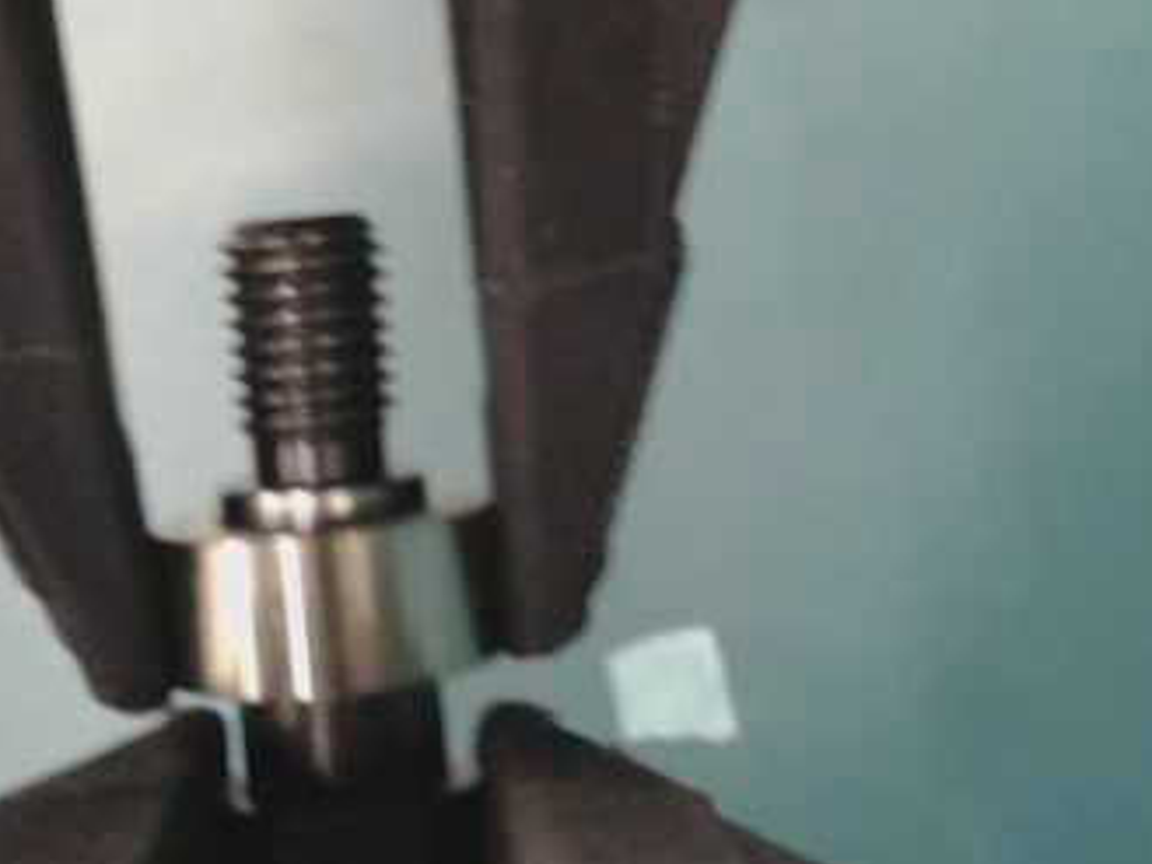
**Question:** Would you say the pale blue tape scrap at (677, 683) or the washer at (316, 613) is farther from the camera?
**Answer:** The more distant is the pale blue tape scrap.

